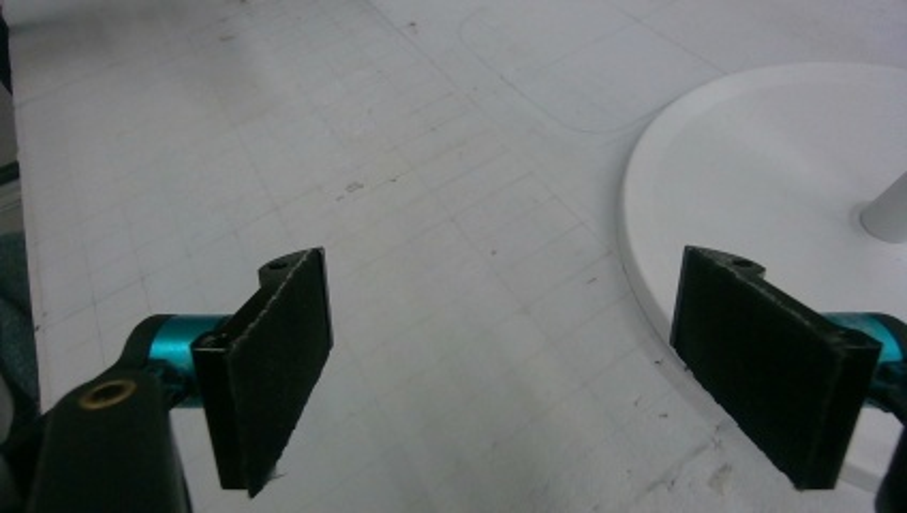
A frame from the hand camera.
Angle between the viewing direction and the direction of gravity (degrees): 33°
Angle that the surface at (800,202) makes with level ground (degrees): 1°
